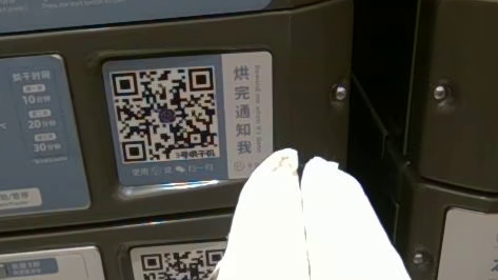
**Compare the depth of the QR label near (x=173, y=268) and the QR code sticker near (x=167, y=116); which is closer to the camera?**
QR code sticker

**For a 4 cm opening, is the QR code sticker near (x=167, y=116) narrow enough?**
no

